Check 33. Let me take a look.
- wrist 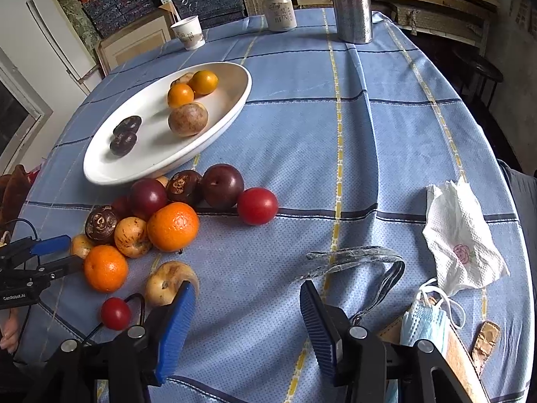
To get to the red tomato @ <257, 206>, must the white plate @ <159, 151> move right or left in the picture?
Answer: right
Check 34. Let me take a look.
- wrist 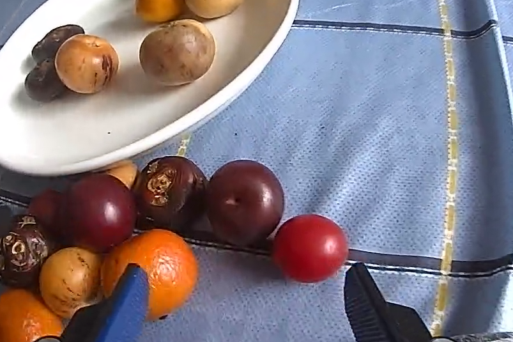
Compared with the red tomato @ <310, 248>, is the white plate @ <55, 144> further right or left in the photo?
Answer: left
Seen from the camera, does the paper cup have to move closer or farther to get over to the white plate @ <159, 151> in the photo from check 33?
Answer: closer
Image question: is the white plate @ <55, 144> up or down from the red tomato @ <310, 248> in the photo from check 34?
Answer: up
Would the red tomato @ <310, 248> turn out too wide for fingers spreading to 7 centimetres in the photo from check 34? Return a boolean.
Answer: false
